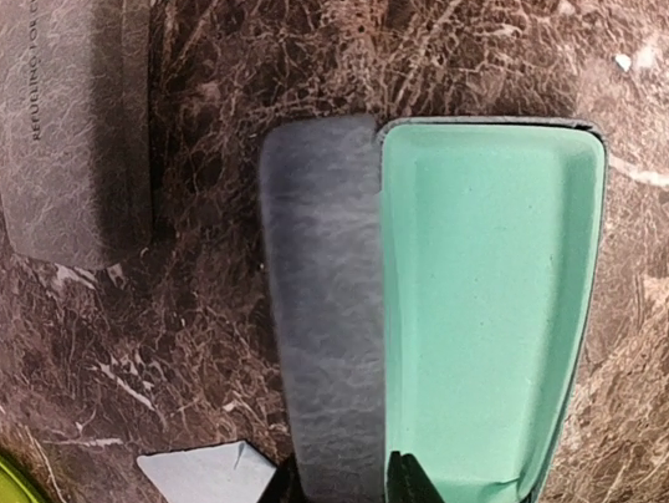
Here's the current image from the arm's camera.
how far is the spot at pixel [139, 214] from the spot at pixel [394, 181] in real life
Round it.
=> Roughly 10 cm.
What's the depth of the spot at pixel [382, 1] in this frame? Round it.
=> Roughly 12 cm from the viewpoint.
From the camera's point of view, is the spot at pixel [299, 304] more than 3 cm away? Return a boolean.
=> true
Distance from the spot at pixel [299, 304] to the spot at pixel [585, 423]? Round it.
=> Around 15 cm, point to point.
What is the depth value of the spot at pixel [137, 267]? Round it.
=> I'd say 17 cm.
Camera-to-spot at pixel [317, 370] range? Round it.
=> That's 6 cm.
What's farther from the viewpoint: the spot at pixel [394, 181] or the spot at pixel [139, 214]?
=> The spot at pixel [139, 214], it's more distant.
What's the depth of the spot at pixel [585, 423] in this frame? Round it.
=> Depth: 14 cm.
